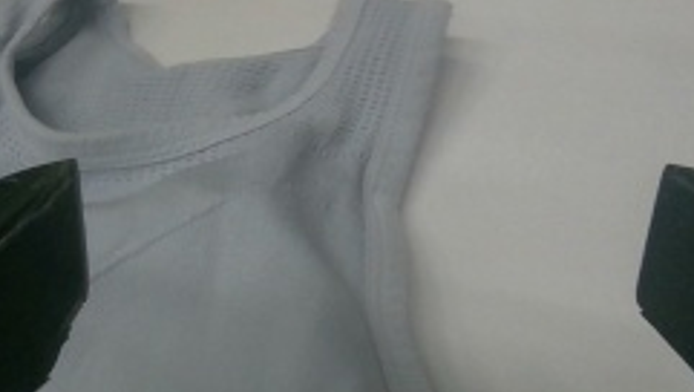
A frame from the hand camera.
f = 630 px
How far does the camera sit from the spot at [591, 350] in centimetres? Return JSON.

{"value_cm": 17.6}

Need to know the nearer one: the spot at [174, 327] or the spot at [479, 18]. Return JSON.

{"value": "spot at [174, 327]"}

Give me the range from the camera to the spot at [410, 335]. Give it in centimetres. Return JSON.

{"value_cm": 18.3}

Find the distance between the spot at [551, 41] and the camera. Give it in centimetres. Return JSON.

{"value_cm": 26.4}

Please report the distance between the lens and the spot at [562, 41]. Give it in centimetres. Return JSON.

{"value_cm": 26.3}

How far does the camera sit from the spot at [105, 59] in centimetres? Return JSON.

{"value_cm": 27.8}

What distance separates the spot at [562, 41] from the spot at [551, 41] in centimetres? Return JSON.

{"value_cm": 0.4}

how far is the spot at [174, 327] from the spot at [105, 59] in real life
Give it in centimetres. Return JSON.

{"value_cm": 15.0}

